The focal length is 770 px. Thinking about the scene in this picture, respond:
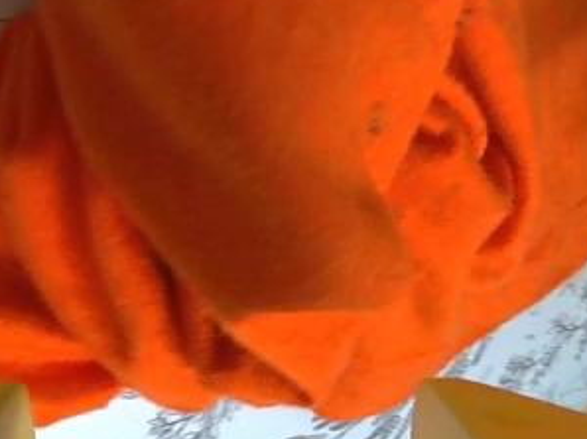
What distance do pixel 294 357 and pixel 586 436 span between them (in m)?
0.045

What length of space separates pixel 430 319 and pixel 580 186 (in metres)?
0.120

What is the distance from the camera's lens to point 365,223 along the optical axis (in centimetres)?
10.9

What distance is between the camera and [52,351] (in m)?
0.129

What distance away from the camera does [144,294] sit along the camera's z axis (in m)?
0.118

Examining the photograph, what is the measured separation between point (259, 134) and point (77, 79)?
0.98 inches

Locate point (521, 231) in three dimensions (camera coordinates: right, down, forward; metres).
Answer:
(0.052, 0.002, 0.186)

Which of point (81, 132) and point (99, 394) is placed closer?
point (81, 132)

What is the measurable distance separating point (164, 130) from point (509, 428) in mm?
52

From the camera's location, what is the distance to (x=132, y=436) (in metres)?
0.170

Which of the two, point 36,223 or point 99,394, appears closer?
point 36,223

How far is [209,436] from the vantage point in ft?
0.614

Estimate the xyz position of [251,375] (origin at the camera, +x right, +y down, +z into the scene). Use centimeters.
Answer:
(-0.7, 2.4, 12.1)

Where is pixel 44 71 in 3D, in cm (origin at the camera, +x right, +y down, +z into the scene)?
(-4.0, -2.3, 11.7)

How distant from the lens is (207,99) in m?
0.095

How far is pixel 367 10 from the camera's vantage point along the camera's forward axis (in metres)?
0.113

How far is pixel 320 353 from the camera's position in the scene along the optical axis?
4.62 inches

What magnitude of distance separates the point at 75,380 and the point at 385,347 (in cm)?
7.8

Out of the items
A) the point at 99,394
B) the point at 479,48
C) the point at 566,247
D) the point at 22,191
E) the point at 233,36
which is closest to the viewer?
the point at 233,36

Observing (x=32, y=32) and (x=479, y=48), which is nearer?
(x=32, y=32)

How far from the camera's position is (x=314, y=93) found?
4.04 inches

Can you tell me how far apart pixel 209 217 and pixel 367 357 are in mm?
95

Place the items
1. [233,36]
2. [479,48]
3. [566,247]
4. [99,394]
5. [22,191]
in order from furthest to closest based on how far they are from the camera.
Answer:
1. [566,247]
2. [479,48]
3. [99,394]
4. [22,191]
5. [233,36]
